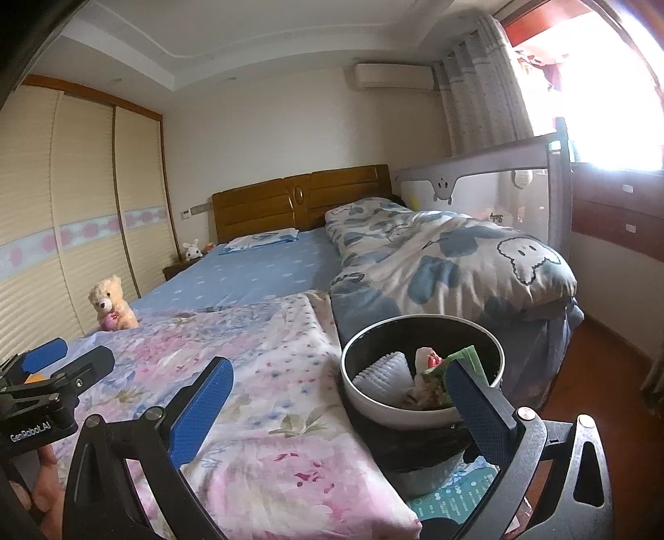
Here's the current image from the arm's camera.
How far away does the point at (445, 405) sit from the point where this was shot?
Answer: 0.23 m
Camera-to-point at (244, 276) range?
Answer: 1.19 m
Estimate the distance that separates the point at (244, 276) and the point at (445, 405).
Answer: 1.12 m
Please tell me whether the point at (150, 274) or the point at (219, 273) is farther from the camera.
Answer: the point at (150, 274)
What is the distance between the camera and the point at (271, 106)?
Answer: 2.08 m
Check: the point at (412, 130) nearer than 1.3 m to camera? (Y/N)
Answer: N
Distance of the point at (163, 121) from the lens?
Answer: 1.97 m
